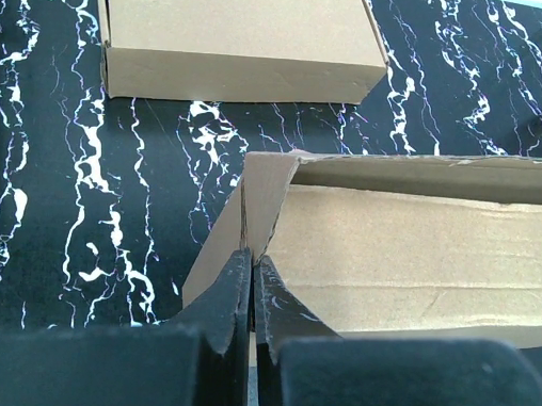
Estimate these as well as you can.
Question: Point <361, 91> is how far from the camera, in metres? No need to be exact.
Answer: About 0.44m

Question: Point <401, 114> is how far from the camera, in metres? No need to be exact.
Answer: About 0.47m

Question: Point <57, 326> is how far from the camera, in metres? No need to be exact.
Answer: About 0.28m

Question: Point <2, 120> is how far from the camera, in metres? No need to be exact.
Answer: About 0.33m

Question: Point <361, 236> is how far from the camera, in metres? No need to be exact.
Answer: About 0.17m

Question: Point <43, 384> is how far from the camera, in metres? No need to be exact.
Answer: About 0.03m

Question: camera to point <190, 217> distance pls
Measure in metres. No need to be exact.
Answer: About 0.34m

